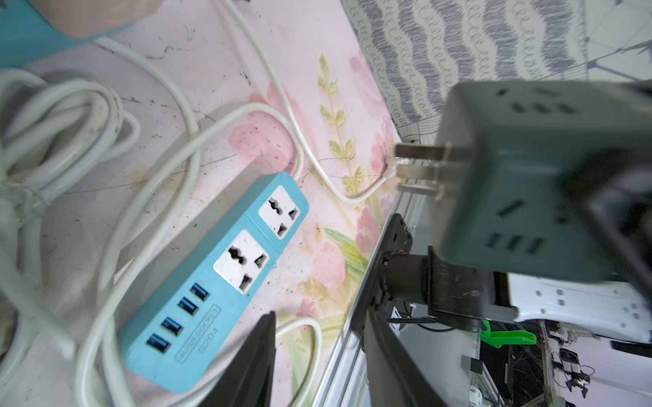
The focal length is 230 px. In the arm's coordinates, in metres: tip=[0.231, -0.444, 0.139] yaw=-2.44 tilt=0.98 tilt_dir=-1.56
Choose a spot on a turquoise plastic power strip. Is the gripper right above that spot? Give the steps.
Turquoise plastic power strip: pixel (173, 336)
Where the gripper would land: (228, 296)
Gap right in the picture ≈ -0.031 m
Gap up in the picture ≈ -0.018 m
Picture right, in the arm's axes = (cos(yaw), sin(yaw)) = (cos(-2.44), sin(-2.44)) = (-0.764, -0.645)
Picture up, in the arm's axes = (-sin(yaw), cos(yaw)) = (0.645, -0.764)
Move = gap right × picture right + gap up × picture up = -0.031 × (-0.764, -0.645) + (-0.018) × (0.645, -0.764) = (0.012, 0.034) m
New position = tip + move = (0.231, -0.444) + (0.012, 0.034) = (0.243, -0.410) m
Length of the move = √(0.012² + 0.034²) = 0.036 m
Lined up (within 0.02 m)? 0.036 ≥ 0.02, so no
